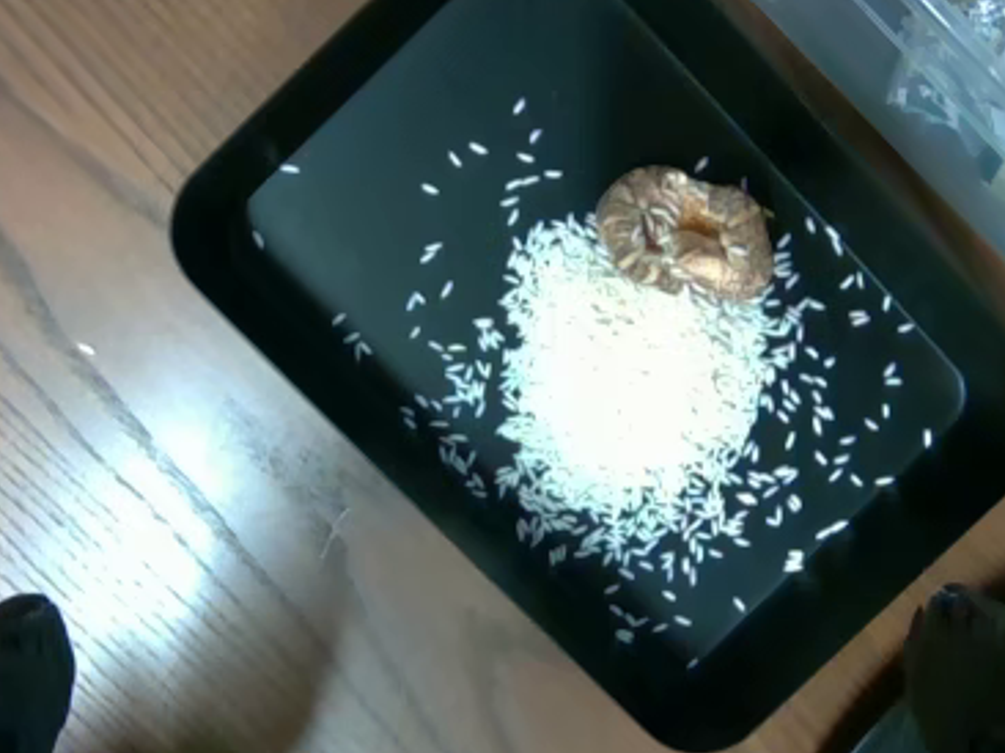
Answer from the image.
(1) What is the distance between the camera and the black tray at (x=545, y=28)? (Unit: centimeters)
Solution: 32.2
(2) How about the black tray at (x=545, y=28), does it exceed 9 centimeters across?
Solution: Yes
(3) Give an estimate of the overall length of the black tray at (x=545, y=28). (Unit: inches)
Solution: 11.0
